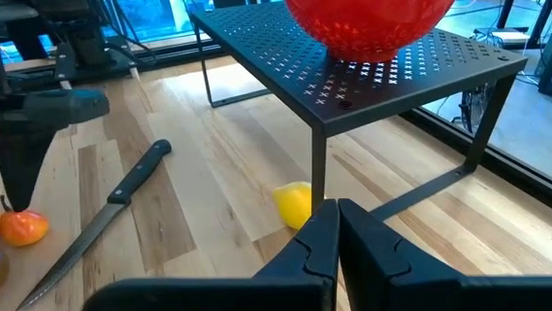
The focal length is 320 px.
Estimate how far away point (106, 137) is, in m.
0.418
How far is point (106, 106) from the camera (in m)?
0.268
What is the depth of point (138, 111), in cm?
47.7
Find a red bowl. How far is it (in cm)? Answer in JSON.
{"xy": [367, 17], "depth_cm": 20.9}
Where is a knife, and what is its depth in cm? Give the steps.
Pixel: (118, 199)
Endpoints: (36, 301), (167, 141)
Size in the image = sqrt((167 - 36)^2 + (301 - 141)^2) = 207 px
Actual size: about 19.9 cm
Distance = focal length * actual size / size in the image = 320 * 19.9 / 207 = 30.8 cm
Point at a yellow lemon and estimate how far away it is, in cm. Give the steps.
Pixel: (293, 194)
Endpoints: (292, 183), (292, 227)
Size in the image = 227 - 183 = 44 px
Actual size: about 4.1 cm
Distance = focal length * actual size / size in the image = 320 * 4.1 / 44 = 29.8 cm
